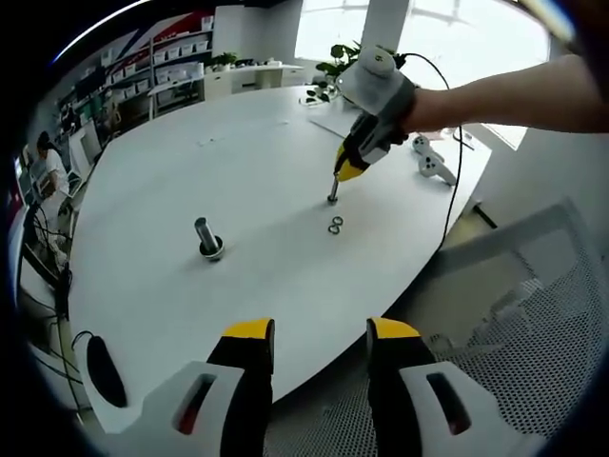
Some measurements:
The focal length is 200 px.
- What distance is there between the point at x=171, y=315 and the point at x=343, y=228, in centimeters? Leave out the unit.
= 29.6
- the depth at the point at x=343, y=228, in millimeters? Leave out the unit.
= 332
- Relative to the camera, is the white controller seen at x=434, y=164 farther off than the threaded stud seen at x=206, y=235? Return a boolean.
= true
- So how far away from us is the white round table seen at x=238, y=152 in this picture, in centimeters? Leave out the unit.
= 44.9
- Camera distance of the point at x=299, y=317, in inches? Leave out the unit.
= 9.1
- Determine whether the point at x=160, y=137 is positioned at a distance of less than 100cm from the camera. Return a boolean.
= true
